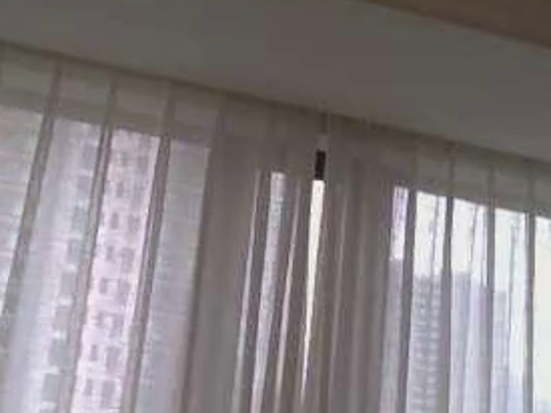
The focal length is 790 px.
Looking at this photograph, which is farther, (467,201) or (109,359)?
(467,201)

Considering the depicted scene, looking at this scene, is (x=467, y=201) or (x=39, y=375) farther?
(x=467, y=201)

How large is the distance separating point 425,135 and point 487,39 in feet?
3.067

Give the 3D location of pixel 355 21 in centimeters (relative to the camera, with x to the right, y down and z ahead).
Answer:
(20.9, -48.8, 215.6)

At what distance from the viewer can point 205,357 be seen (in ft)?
8.388

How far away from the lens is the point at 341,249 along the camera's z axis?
9.331 ft

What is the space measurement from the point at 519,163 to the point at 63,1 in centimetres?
186.2

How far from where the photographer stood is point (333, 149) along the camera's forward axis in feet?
9.680

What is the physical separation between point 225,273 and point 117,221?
0.401m

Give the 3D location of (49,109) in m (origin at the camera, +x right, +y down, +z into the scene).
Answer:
(-0.758, -0.322, 2.636)

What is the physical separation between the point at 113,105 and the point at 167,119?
190 millimetres

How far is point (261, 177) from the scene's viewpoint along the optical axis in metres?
2.808

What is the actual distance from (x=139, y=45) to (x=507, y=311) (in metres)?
1.641

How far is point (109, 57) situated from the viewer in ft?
8.393

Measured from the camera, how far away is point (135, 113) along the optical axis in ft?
8.947

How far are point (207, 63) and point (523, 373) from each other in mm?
1594

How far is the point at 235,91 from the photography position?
2.716 m

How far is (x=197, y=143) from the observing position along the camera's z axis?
2.768 meters

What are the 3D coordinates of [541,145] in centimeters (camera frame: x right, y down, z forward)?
(92.8, -20.9, 283.5)

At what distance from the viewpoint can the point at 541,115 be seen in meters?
2.598
